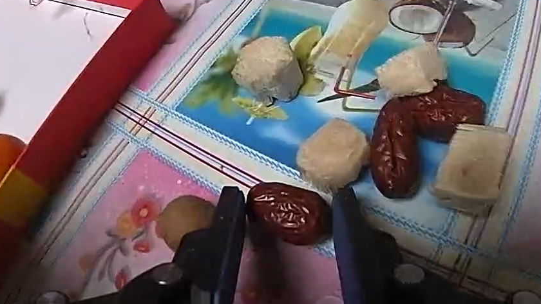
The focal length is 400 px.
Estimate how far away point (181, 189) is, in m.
0.147
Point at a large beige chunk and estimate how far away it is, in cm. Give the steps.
Location: (330, 159)
Opposite edges: (308, 182), (360, 130)
Size in the image = sqrt((360 - 308)^2 + (182 - 130)^2) = 74 px
Actual size ≈ 2.4 cm
Depth = focal length * actual size / size in the image = 400 * 2.4 / 74 = 13.0 cm
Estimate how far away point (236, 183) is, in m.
0.143
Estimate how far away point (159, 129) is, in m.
0.168
